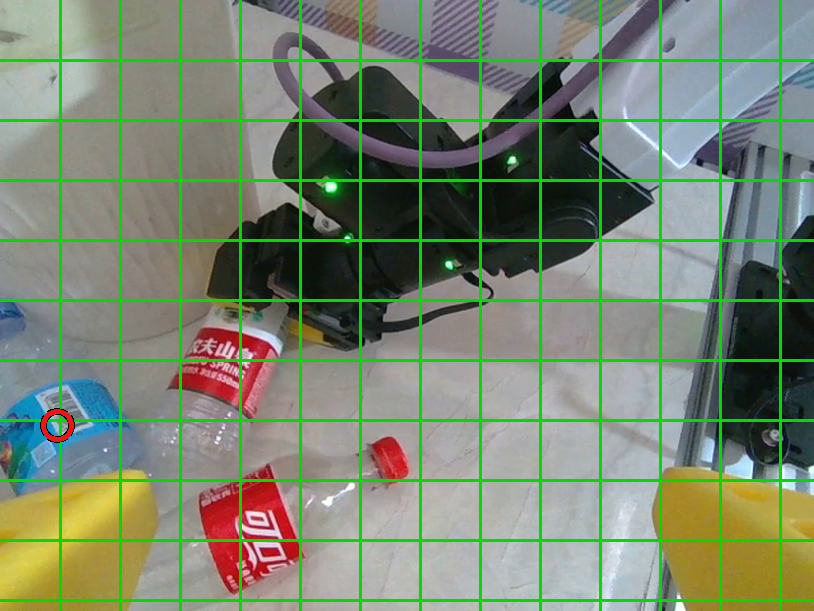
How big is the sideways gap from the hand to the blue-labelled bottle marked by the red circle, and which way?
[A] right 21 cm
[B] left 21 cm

B

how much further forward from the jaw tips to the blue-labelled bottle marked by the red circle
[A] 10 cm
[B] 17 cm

B

